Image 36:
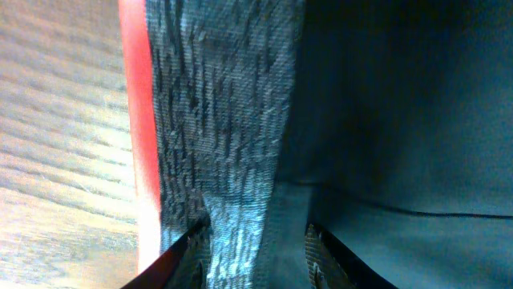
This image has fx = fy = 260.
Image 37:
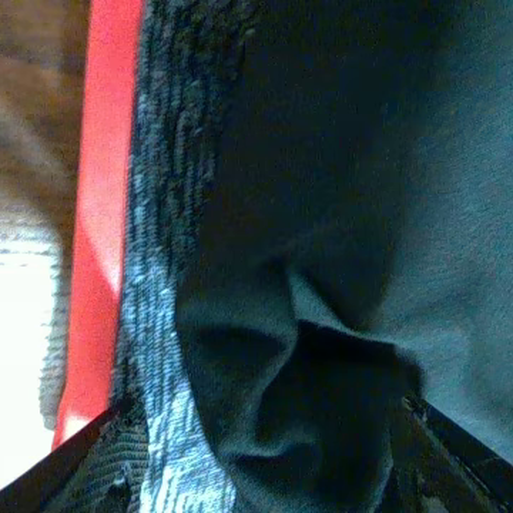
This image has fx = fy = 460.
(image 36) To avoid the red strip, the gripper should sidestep right.
